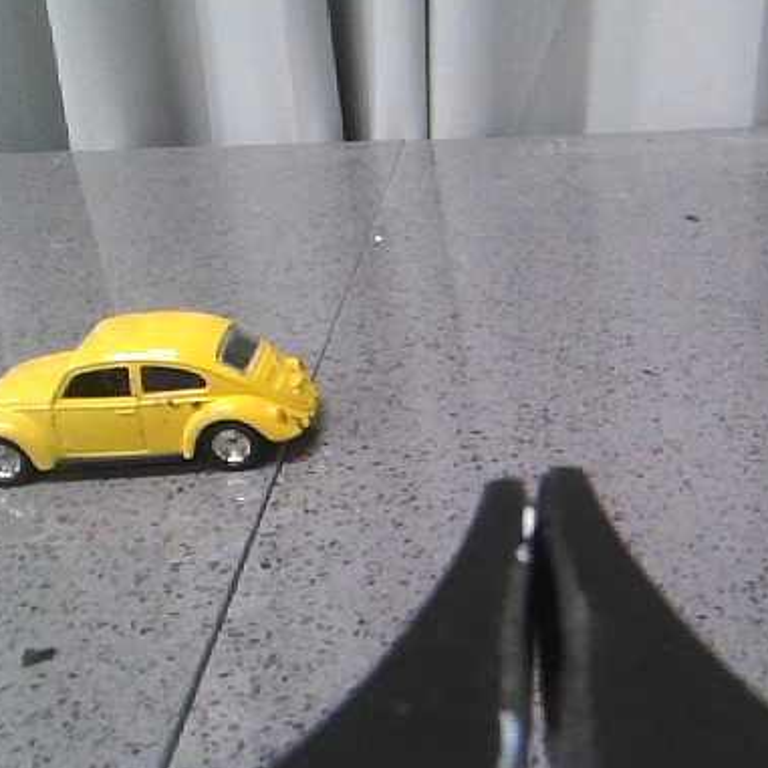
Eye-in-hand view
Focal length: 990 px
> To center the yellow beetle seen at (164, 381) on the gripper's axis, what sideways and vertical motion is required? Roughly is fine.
Go 11 cm left and 7 cm down.
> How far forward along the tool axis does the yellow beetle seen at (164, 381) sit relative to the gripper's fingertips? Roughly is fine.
Estimated 17 cm.
